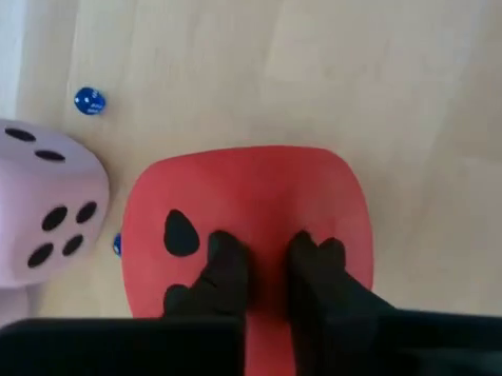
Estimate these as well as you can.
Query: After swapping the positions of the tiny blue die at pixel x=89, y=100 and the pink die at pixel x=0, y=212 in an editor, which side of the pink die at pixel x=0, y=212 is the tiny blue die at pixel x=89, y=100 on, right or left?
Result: Left.
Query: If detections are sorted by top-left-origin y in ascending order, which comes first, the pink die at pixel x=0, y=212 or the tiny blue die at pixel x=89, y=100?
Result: The tiny blue die.
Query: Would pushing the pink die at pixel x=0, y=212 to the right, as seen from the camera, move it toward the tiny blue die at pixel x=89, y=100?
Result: Yes.
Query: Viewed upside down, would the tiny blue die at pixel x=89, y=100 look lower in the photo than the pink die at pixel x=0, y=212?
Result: Yes.
